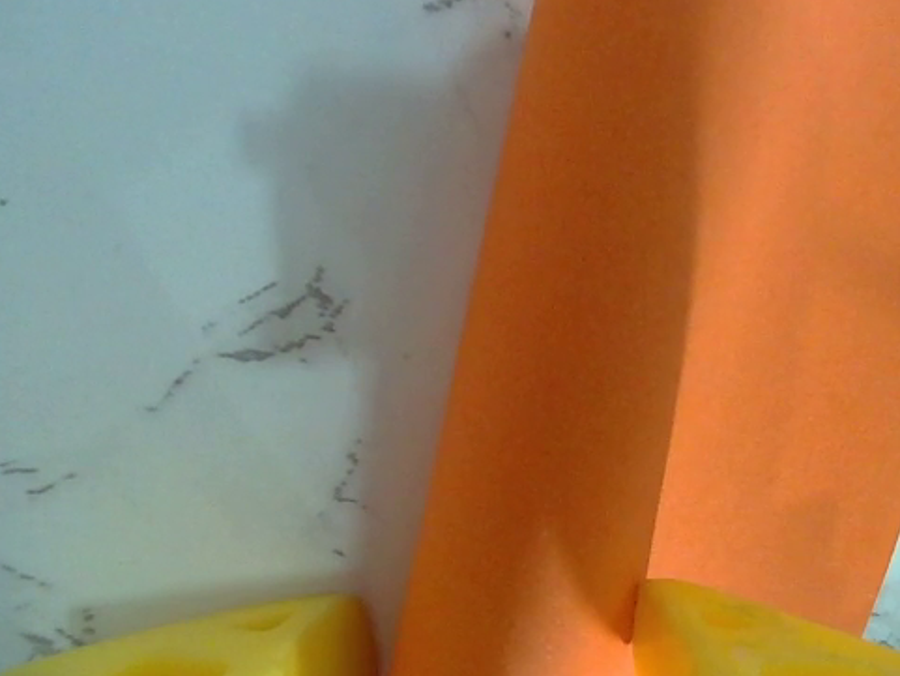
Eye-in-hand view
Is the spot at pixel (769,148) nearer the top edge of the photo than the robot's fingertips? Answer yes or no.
yes

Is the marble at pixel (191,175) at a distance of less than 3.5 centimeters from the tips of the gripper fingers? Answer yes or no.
no

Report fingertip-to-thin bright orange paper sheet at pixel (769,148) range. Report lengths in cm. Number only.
7.0

